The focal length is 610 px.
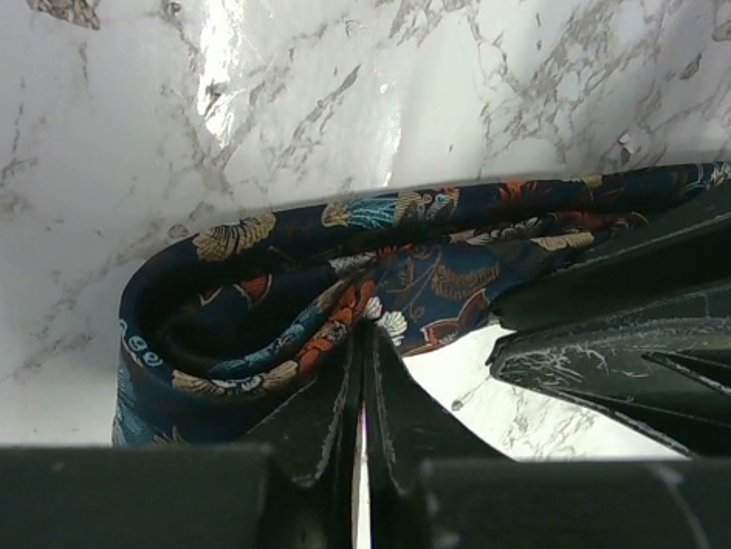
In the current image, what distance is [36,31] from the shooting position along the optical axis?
9.1cm

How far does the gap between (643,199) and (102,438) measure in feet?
0.539

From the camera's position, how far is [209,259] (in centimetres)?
12.2

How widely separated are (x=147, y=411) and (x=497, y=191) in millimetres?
98

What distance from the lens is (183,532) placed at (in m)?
0.035

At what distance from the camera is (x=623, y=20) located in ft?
0.496

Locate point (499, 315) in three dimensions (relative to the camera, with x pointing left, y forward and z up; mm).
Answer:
(-37, 166, -11)

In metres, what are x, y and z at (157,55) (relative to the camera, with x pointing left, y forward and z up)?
(0.035, 0.101, 0.037)

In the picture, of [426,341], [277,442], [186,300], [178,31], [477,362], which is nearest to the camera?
[277,442]

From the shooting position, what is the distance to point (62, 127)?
0.329ft

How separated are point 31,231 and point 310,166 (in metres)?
0.054

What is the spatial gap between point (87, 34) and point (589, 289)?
121 millimetres

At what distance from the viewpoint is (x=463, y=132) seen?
0.145 metres

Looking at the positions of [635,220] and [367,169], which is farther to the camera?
[635,220]

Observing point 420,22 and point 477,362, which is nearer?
point 420,22

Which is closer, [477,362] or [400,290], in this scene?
[400,290]

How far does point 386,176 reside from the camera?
140mm

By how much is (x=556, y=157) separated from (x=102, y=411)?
0.132m

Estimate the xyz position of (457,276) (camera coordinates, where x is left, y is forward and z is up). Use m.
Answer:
(-0.022, 0.148, -0.001)

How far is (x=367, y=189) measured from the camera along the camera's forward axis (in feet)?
0.459

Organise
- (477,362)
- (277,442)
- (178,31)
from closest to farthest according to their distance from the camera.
(277,442) < (178,31) < (477,362)

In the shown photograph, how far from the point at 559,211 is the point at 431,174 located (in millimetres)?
44

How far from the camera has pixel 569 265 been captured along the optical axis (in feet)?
0.514
